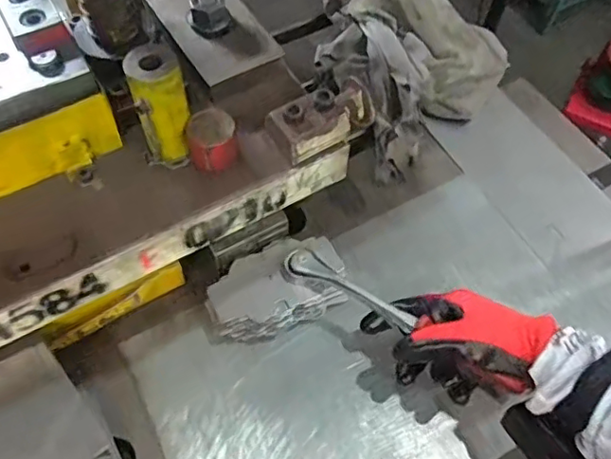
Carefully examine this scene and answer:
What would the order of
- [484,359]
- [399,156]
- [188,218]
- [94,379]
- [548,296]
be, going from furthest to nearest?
[399,156] > [548,296] > [94,379] > [188,218] > [484,359]

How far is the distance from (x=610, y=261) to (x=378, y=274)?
0.826 ft

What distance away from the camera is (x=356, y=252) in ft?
2.00

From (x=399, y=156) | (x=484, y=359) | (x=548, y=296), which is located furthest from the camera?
(x=399, y=156)

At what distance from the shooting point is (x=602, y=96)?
3.476 ft

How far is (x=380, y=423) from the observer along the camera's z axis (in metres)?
0.52

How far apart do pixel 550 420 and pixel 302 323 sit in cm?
23.2

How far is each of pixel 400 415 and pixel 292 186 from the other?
22.9 centimetres

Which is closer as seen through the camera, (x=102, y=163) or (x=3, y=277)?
(x=3, y=277)

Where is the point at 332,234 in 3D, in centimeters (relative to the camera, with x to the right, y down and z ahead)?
(3.0, 0.6, 63.0)

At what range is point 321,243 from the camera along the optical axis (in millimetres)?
553

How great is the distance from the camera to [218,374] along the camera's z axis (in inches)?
21.14

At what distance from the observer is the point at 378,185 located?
2.136 feet

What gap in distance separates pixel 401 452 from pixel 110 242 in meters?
0.31

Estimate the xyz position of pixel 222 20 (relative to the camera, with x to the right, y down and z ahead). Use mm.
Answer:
(-79, -197, 545)

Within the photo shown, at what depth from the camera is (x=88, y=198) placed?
1.572 feet

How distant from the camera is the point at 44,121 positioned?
1.471 feet

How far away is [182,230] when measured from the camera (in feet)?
1.55

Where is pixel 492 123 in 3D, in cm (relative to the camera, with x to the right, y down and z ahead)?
(22.9, -12.9, 70.5)

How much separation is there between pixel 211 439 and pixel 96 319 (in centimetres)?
14.9

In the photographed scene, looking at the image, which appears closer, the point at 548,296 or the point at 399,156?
the point at 548,296

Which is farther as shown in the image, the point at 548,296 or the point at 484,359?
the point at 548,296

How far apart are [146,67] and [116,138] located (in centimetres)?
9.0
